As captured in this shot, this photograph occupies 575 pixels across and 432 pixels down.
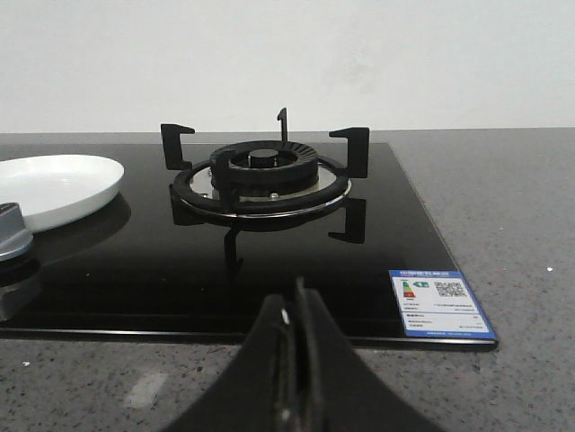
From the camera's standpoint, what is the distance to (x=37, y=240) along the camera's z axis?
0.350 metres

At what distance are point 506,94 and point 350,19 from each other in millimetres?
263

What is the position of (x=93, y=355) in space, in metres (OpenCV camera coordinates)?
(-0.101, 0.079, 0.235)

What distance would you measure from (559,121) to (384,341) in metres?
0.620

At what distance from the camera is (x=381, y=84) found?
682mm

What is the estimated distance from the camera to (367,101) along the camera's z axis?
0.693 m

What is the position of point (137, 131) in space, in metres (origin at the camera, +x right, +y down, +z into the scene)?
(-0.244, -0.122, 0.737)

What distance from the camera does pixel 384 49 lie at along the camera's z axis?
0.664 metres

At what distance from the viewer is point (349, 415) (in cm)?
6.4

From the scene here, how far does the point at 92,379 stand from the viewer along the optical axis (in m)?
0.220

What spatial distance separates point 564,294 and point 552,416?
0.109 meters

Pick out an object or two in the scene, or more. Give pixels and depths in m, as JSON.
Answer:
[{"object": "blue energy label", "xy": [439, 303], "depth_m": 0.259}]

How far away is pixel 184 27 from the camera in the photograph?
2.185 ft

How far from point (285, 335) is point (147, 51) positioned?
0.681 meters

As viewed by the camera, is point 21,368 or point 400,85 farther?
point 400,85

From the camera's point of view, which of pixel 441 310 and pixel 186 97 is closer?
pixel 441 310

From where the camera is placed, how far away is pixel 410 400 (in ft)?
0.665

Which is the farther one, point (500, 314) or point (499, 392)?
point (500, 314)
